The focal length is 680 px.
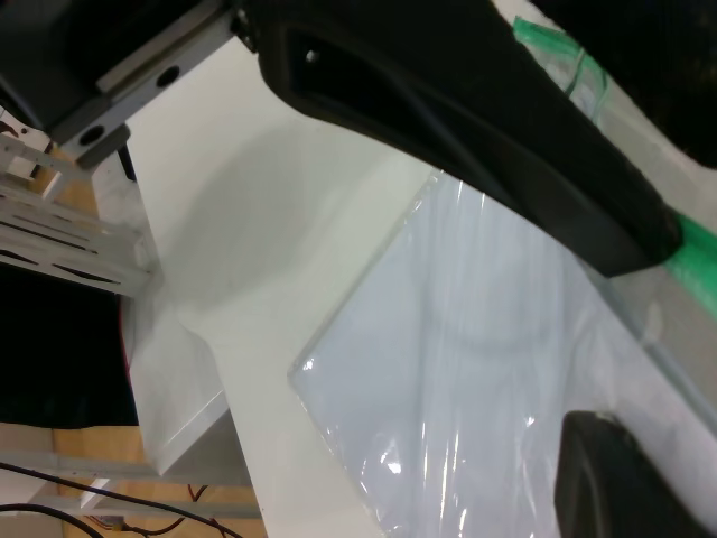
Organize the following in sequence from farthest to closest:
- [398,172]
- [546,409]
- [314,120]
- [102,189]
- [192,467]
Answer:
[102,189], [192,467], [314,120], [398,172], [546,409]

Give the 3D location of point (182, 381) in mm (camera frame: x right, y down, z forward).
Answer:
(-256, 161, 1027)

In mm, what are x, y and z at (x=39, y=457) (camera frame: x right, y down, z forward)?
(-422, 248, 929)

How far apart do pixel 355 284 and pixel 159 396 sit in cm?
75.9

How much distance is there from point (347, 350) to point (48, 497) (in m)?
0.745

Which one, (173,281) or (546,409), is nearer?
(546,409)

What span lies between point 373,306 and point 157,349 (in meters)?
0.803

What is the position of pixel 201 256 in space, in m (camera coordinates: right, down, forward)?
(-0.116, -0.014, 0.521)

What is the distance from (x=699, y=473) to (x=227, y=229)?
0.427 m

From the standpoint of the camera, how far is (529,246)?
0.316 metres

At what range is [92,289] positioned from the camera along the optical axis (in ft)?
3.810

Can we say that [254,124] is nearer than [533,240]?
No

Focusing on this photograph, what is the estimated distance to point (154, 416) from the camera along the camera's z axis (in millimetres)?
1062

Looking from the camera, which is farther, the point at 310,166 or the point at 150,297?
the point at 150,297

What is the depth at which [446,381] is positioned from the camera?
33.1cm

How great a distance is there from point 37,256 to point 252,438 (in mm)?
783

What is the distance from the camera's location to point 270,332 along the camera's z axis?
1.438ft

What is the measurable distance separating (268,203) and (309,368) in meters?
0.132

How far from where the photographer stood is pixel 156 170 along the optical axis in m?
0.608

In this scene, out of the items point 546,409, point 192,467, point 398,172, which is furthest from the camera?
point 192,467

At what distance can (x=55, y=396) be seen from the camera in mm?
1078

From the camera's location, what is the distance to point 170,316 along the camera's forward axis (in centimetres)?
110.3

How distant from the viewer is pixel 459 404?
1.057 feet
